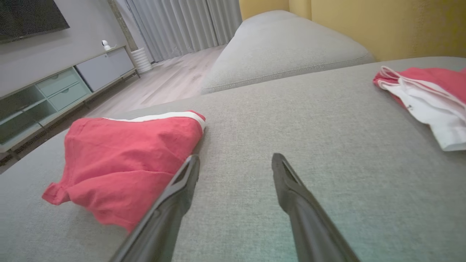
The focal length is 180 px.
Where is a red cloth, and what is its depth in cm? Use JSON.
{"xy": [125, 155], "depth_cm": 17.3}
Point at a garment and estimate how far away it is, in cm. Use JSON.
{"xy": [427, 89], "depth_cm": 18.2}
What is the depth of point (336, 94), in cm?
26.1
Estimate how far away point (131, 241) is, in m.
0.06
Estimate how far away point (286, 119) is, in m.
0.24
